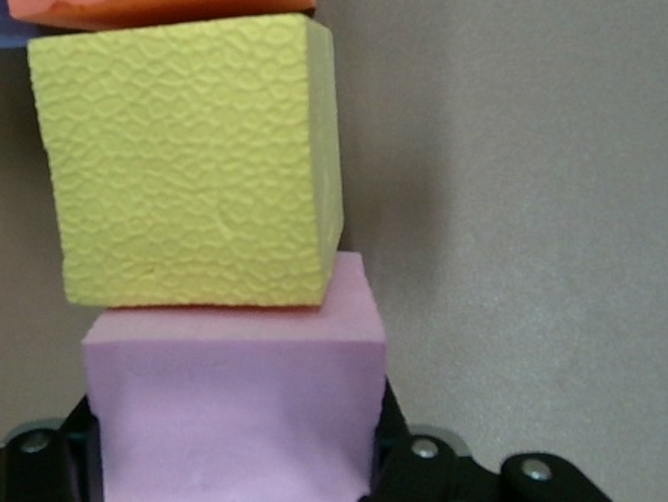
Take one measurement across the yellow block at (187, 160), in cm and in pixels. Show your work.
True size ~ 5.9 cm
Edges: (179, 24), (197, 304)
Size in pixels = sqrt((197 - 179)**2 + (304 - 24)**2) = 281 px
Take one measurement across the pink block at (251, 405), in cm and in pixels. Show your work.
True size ~ 6.3 cm
Edges: (99, 418), (381, 395)
Size in pixels = sqrt((381 - 99)**2 + (418 - 395)**2) = 283 px
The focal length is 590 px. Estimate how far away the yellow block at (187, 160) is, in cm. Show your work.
Depth = focal length * true size / size in pixels = 590 * 5.9 / 281 = 12.4 cm
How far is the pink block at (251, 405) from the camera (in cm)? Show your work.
Depth = focal length * true size / size in pixels = 590 * 6.3 / 283 = 13.1 cm
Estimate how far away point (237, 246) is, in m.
0.124
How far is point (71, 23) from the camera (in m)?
0.130
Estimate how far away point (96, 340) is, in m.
0.126
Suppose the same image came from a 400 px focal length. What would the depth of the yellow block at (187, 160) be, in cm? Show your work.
Depth = focal length * true size / size in pixels = 400 * 5.9 / 281 = 8.4 cm
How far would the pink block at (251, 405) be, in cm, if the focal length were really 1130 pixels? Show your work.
Depth = focal length * true size / size in pixels = 1130 * 6.3 / 283 = 25.2 cm
